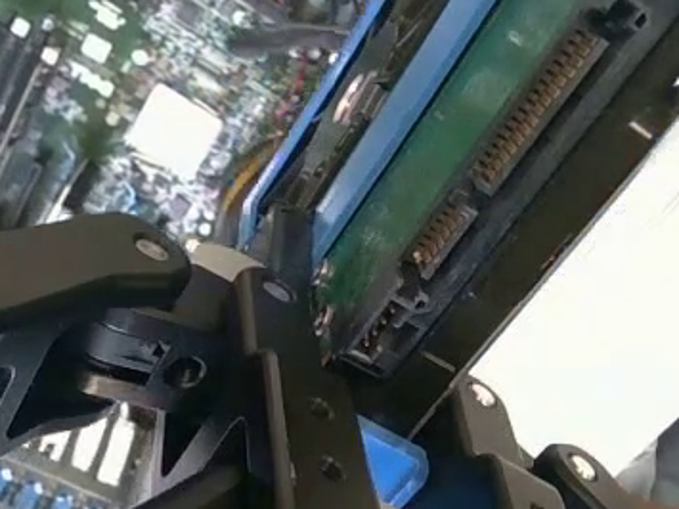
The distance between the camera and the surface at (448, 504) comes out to 10.8 centimetres.
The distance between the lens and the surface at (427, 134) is 13.0 centimetres.
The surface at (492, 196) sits 11.2 centimetres from the camera.
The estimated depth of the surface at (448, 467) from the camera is 11.2 centimetres.
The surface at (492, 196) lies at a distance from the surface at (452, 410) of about 3.5 centimetres.
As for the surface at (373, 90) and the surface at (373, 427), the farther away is the surface at (373, 90).
